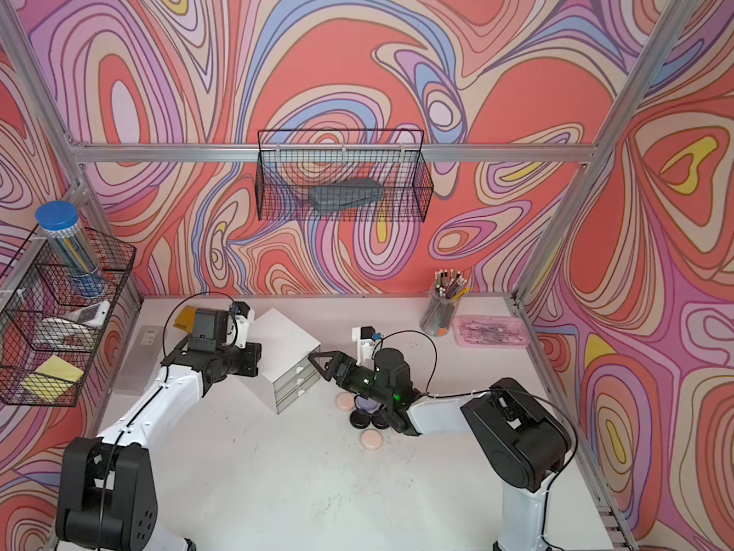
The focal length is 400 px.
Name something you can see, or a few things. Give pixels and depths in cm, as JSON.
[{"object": "white drawer cabinet", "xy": [284, 371], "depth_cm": 88.6}, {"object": "pink earphone case front", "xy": [369, 436], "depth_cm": 92.8}, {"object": "white item in left basket", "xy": [98, 313], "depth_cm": 74.1}, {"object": "mesh pen holder cup", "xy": [440, 313], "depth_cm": 108.7}, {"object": "clear plastic box", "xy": [148, 344], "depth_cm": 108.3}, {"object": "black earphone case", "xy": [359, 419], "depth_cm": 95.2}]
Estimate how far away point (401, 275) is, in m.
1.217
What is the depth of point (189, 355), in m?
0.646
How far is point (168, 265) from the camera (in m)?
1.171
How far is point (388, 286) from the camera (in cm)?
122.8
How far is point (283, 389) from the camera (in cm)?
91.6
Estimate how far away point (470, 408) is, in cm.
55.4
